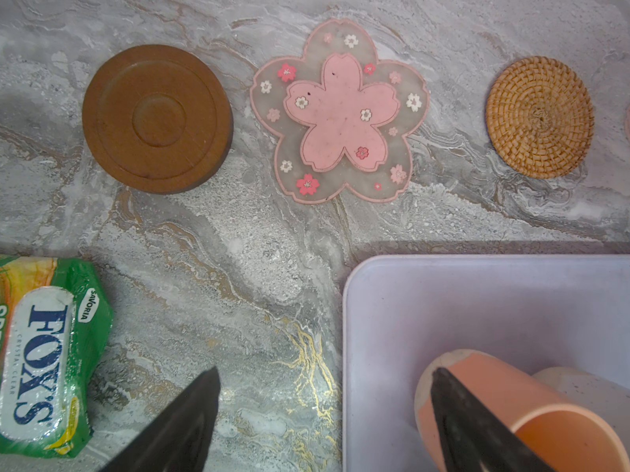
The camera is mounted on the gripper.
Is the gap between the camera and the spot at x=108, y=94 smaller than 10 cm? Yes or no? No
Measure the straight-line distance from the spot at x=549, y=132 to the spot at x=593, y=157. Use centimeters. 5.5 cm
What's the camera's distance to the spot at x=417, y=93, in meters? 0.233 m
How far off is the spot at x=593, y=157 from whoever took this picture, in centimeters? 24.4 cm
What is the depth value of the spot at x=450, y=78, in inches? 9.3 in
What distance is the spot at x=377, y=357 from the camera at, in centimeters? 22.4 cm
